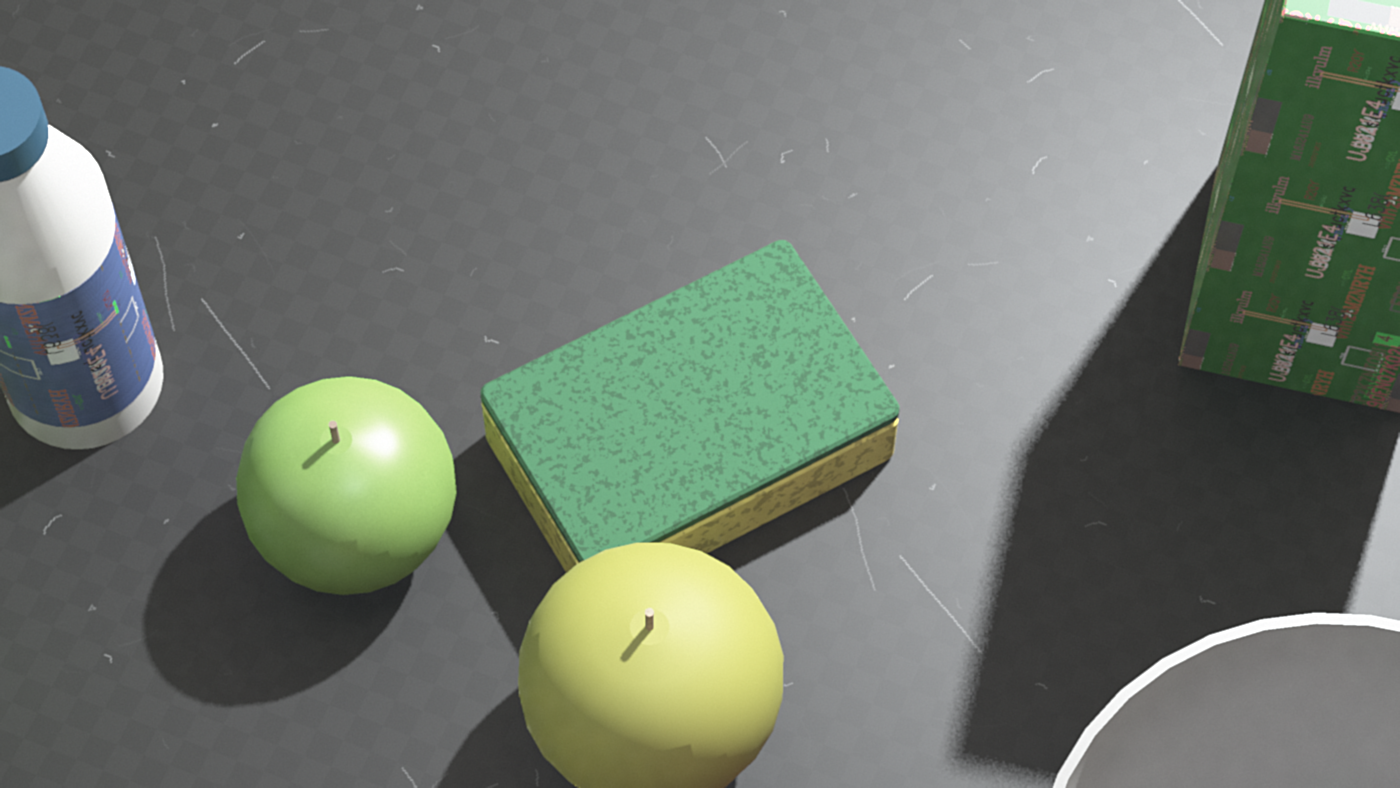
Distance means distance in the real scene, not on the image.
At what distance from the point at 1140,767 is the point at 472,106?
32.2 centimetres

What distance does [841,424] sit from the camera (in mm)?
937

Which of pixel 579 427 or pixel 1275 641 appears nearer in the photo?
pixel 1275 641

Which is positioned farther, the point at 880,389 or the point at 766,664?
the point at 880,389

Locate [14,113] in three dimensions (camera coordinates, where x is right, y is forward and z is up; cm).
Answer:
(-18.7, 84.1, 7.7)

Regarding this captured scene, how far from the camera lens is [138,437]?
38.17 inches

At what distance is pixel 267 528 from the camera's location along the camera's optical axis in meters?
0.906

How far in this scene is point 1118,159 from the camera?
1.019 meters

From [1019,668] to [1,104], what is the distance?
34.3cm

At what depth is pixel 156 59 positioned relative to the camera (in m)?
1.036

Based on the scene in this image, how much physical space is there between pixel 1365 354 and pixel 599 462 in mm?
238

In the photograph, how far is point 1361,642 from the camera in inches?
34.13

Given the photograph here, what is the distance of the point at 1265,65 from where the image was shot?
2.746 feet

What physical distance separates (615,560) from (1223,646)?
6.81 inches

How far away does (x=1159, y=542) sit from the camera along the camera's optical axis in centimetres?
95.4

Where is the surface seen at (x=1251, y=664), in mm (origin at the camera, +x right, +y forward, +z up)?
(156, 873, -77)

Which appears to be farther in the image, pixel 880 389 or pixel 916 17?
pixel 916 17

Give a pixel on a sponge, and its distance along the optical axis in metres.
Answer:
(692, 414), 0.938 metres
